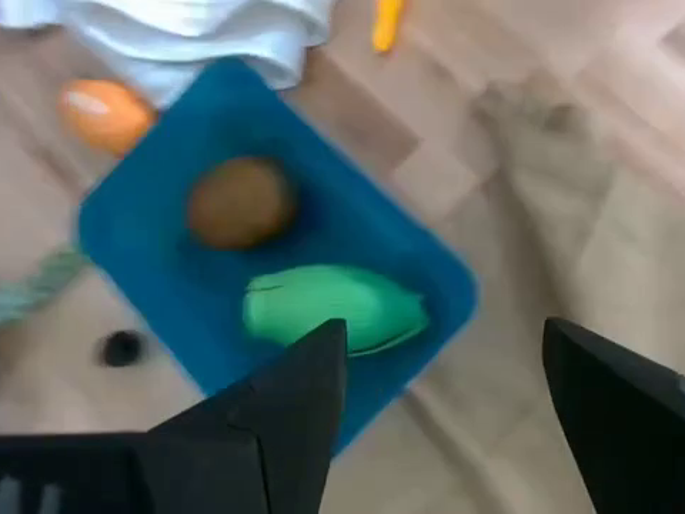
**Is the brown round toy fruit located at (241, 200) left or right of the gripper, and by how much in cm?**
Left by 9.8 centimetres

**Which way is the tan cloth located at (612, 259), left or right of the gripper jaws?**
Right

**tcp to the brown round toy fruit located at (241, 200) along the approach axis, how far
Give it in cm.**
14.3 centimetres

**From the tips of the fingers, how far forward along the approach axis is the tan cloth located at (612, 259) in cm?**
13.4 centimetres

